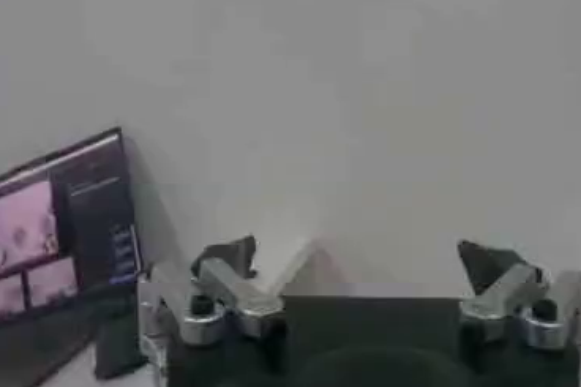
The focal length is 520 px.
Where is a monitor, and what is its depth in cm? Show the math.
Pixel: (46, 215)
Edge pixels: (27, 162), (66, 306)
Size in the image = √((66 − 27)² + (306 − 162)²) = 149 px
Physical size ≈ 24.7 cm
Distance from the camera = focal length × physical size / size in the image = 520 × 24.7 / 149 = 86.2 cm
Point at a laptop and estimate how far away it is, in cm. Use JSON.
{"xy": [54, 261], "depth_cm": 81.7}
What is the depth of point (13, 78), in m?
0.878
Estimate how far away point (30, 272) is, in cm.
83.4
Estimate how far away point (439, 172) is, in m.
0.676
